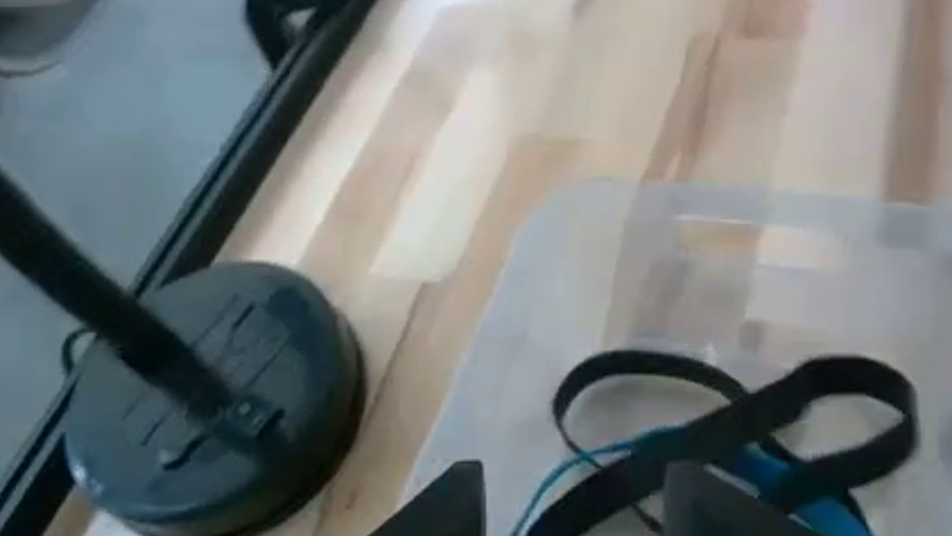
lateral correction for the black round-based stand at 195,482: Left
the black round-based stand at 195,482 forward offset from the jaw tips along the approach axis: 14.9 centimetres
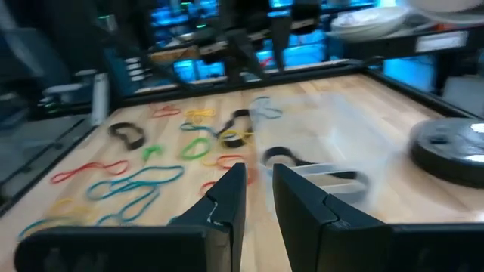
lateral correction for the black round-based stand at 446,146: Right
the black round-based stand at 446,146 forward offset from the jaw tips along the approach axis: 18.9 centimetres
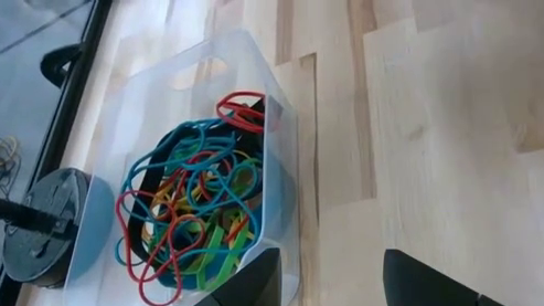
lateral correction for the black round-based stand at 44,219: Left
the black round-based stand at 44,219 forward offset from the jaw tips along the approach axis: 23.8 centimetres
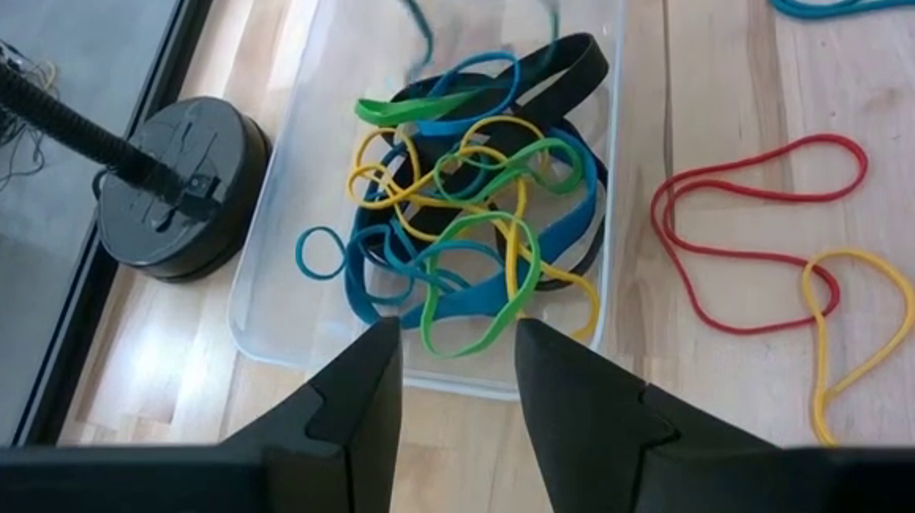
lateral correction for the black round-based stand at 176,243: Left
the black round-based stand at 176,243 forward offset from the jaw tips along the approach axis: 19.1 centimetres
